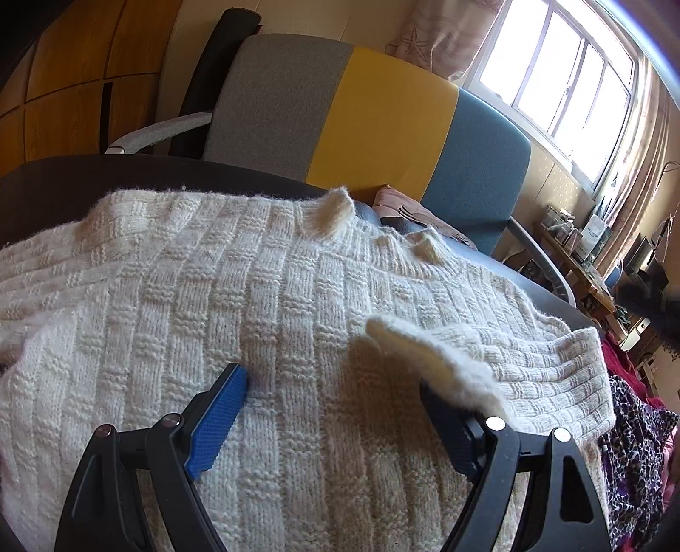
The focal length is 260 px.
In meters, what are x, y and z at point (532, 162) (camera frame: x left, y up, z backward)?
(-1.032, 0.671, -0.941)

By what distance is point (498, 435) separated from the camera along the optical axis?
0.06m

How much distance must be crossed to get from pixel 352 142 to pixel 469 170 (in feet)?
1.39

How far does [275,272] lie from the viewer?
0.16m

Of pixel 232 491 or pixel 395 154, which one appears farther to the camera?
pixel 395 154

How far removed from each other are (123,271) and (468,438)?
0.19 meters

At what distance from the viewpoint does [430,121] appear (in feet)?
2.25

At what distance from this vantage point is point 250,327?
13.3 cm

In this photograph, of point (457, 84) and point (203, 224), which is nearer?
point (203, 224)

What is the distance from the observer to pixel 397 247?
235 millimetres

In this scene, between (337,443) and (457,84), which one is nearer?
(337,443)

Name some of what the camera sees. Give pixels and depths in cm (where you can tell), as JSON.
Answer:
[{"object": "chair", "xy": [383, 119], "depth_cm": 69.2}, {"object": "dark desk", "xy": [55, 191]}, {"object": "cream sweater", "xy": [264, 306], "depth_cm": 14.3}]

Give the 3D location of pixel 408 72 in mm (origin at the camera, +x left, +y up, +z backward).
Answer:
(-246, 722, -607)

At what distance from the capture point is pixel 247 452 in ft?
0.31

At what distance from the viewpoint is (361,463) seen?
0.337ft

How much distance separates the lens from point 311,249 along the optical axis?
0.19 m

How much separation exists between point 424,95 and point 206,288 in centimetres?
89.9

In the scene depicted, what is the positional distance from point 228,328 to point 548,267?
0.90 meters
